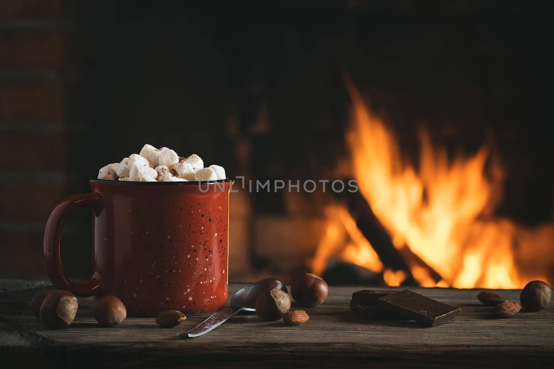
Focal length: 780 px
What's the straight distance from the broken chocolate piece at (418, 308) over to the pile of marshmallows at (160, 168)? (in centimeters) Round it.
Going straight from the broken chocolate piece at (418, 308) to the pile of marshmallows at (160, 168) covers 18 centimeters.

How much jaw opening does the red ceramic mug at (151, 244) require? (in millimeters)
Side to side, the width of the red ceramic mug at (151, 244) is about 79 millimeters.

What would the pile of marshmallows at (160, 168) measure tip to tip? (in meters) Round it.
The length of the pile of marshmallows at (160, 168) is about 0.08 meters.

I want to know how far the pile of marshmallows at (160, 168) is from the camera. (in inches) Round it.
Looking through the camera, the pile of marshmallows at (160, 168) is about 19 inches away.

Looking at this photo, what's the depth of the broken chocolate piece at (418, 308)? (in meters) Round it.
Seen from the camera, the broken chocolate piece at (418, 308) lies at a depth of 0.47 meters.

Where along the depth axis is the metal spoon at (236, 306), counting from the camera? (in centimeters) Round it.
From the viewpoint of this photo, the metal spoon at (236, 306) is 50 centimeters away.

